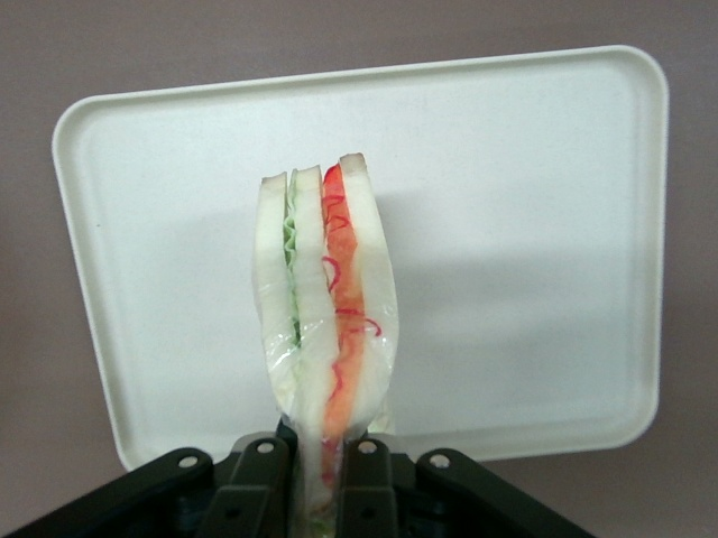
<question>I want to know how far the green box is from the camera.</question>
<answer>I don't see the green box anywhere in the frame.</answer>
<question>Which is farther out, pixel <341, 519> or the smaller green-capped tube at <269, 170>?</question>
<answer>I can't spot any smaller green-capped tube.</answer>
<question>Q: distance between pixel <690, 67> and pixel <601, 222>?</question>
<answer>0.107 m</answer>
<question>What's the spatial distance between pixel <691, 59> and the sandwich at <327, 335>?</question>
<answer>0.295 m</answer>
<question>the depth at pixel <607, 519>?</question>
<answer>0.329 m</answer>
